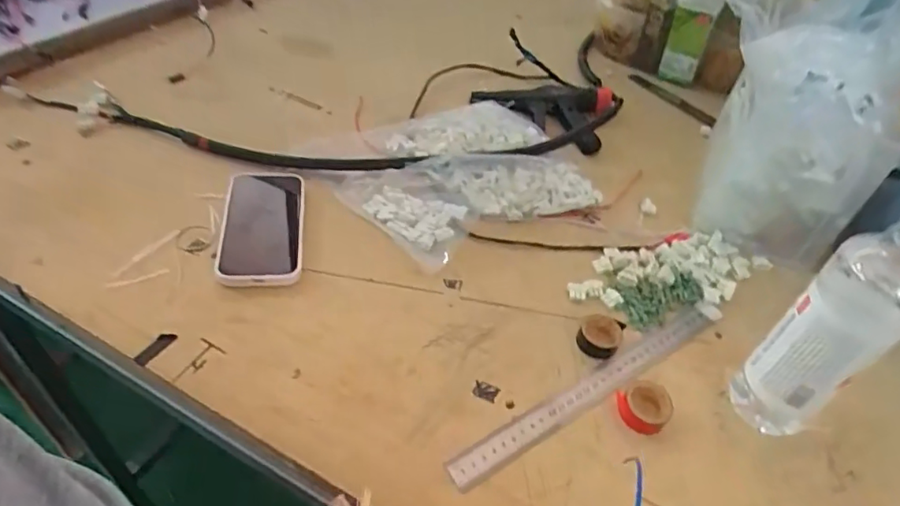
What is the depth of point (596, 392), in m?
0.47
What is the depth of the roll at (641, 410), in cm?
44.5
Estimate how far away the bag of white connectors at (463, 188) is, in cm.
63.7
